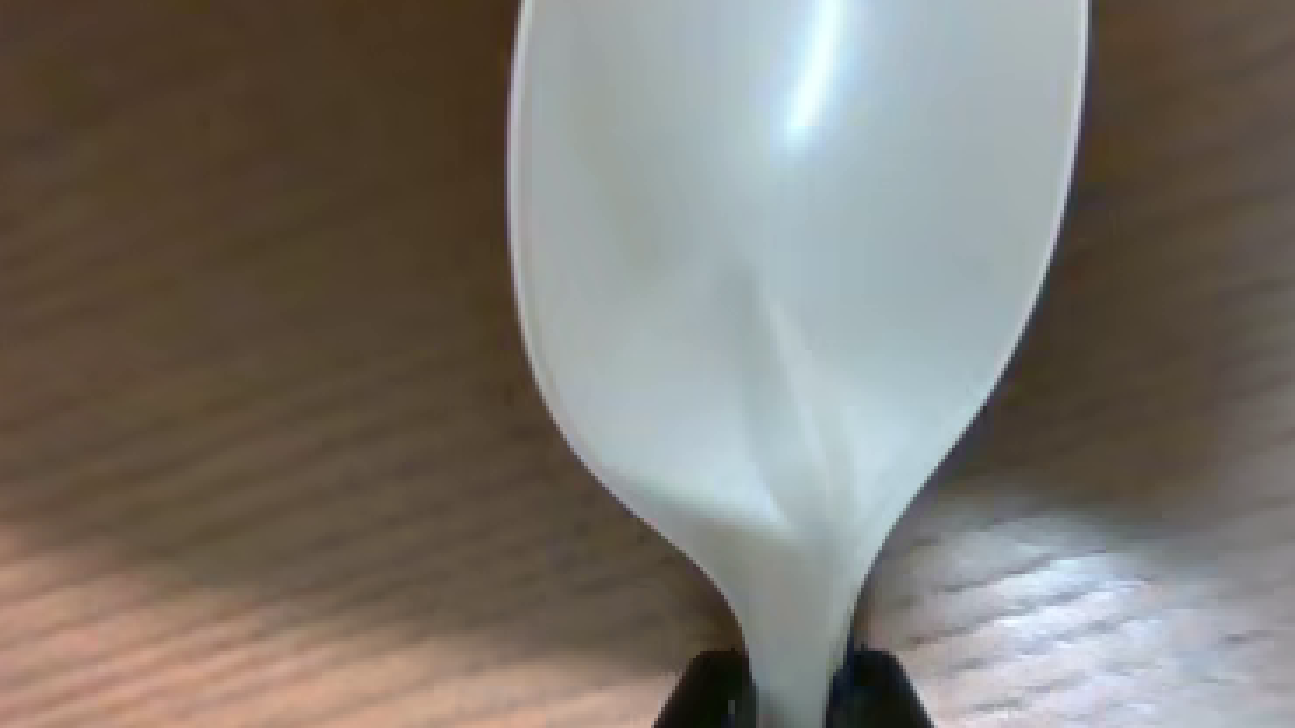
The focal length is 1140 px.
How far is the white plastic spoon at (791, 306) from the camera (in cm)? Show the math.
Real size: about 3.8 cm
Endpoints: (519, 306), (1034, 306)
Apparent size = 1034 - 519 = 515 px
Depth = focal length * real size / apparent size = 1140 * 3.8 / 515 = 8.4 cm
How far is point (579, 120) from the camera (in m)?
0.078
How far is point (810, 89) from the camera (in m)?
0.077
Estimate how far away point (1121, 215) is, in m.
0.086
